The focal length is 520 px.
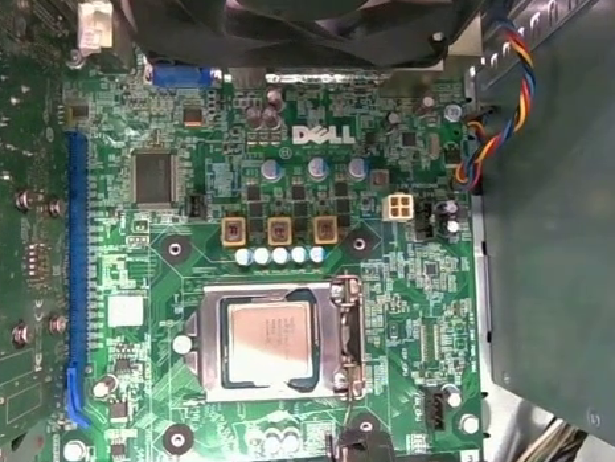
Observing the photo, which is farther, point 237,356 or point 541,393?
point 237,356

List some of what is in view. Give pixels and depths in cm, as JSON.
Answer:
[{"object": "motherboard", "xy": [307, 170], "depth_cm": 21.8}, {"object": "socket", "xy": [282, 343], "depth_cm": 20.8}]

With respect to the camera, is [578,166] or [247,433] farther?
[247,433]

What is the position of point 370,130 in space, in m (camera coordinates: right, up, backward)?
(0.027, 0.043, -0.223)

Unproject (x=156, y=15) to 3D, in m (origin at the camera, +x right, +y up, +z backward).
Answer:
(-0.041, 0.059, -0.145)

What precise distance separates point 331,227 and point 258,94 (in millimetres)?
64

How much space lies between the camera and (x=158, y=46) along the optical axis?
0.153 meters

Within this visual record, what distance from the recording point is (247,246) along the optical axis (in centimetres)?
21.4

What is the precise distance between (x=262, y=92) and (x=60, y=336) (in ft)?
0.401

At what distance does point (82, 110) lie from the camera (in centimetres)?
21.5

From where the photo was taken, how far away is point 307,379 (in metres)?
0.209

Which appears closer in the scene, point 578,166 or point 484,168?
point 578,166

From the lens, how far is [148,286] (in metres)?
0.212

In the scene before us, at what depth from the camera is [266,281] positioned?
214 millimetres

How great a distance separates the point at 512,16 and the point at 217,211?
0.453ft

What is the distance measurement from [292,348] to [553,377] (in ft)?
0.316

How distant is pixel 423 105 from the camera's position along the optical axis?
214 mm

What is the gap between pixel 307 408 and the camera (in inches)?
8.36
